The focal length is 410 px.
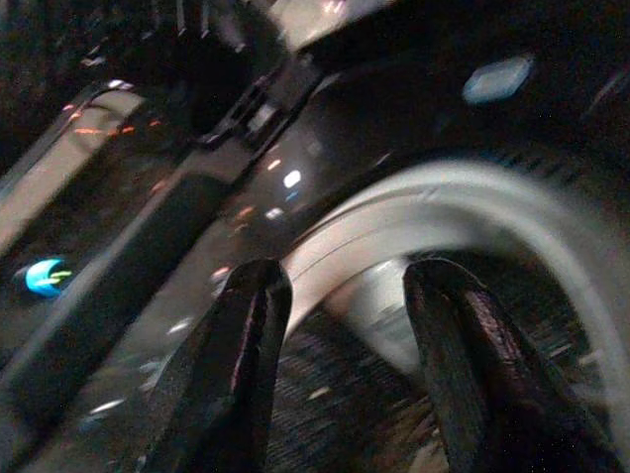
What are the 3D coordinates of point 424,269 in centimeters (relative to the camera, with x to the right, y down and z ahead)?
(2.5, 0.8, 9.3)

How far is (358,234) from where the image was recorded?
42.8 cm

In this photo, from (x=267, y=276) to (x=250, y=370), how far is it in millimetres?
26

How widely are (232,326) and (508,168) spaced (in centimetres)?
29.3

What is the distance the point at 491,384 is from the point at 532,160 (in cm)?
27.3

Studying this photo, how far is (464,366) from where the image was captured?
0.068 meters

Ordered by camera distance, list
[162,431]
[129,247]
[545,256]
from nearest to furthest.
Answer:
[162,431], [545,256], [129,247]

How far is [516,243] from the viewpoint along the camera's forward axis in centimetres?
29.6

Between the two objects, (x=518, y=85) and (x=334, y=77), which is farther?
(x=334, y=77)

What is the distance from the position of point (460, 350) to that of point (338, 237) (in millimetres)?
370

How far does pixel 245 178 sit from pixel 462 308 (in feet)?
1.291

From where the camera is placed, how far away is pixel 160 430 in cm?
5.8

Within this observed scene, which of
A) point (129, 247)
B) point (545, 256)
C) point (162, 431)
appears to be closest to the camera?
point (162, 431)

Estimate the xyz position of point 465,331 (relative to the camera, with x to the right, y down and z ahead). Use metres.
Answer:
(0.026, 0.017, 0.070)

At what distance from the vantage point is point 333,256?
0.442 metres

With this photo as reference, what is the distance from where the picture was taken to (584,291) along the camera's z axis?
251 millimetres

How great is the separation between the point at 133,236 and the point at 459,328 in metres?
0.371

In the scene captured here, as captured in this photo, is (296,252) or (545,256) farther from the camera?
(296,252)

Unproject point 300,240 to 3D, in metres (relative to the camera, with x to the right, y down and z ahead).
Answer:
(-0.016, 0.004, 0.446)

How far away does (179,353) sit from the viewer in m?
0.070

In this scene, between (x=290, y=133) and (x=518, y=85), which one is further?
(x=290, y=133)

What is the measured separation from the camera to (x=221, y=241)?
1.444 feet

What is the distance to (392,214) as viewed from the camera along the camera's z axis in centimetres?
39.9
